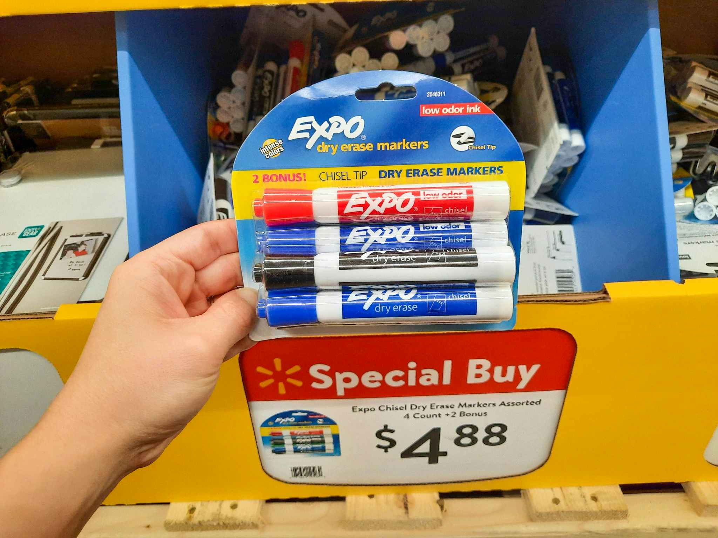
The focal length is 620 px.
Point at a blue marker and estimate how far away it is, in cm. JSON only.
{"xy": [388, 305], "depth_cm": 28.6}
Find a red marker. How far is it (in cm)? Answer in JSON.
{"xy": [385, 203], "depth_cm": 29.4}
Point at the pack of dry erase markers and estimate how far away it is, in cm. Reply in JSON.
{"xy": [380, 211], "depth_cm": 29.6}
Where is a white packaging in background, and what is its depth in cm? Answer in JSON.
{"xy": [534, 114], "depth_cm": 46.0}
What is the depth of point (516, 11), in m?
0.495
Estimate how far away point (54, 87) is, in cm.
56.1
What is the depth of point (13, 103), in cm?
52.4
